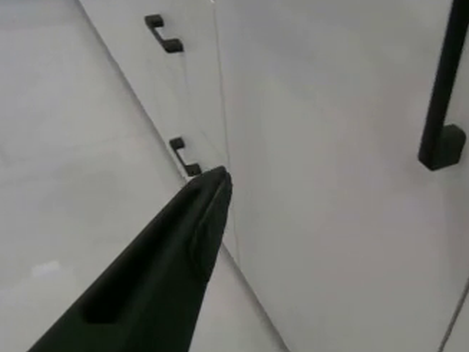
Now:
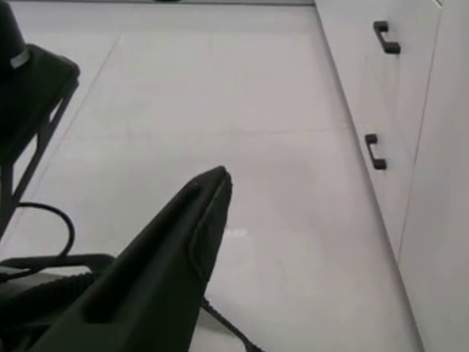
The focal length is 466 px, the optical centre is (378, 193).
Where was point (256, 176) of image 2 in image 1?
[48, 209]
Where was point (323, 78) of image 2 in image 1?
[105, 76]
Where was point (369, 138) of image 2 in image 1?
[174, 143]
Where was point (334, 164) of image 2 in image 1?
[144, 174]
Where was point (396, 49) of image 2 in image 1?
[178, 47]
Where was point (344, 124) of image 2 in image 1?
[145, 127]
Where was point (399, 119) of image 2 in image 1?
[200, 121]
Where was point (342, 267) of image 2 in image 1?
hidden
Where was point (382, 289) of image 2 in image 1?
[230, 295]
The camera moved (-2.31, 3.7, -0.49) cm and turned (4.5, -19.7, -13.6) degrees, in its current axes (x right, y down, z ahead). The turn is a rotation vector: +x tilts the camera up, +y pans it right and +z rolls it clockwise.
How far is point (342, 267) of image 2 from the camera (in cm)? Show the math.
Same point in image 1: hidden, so can't triangulate
Depth ≈ 91.0 cm
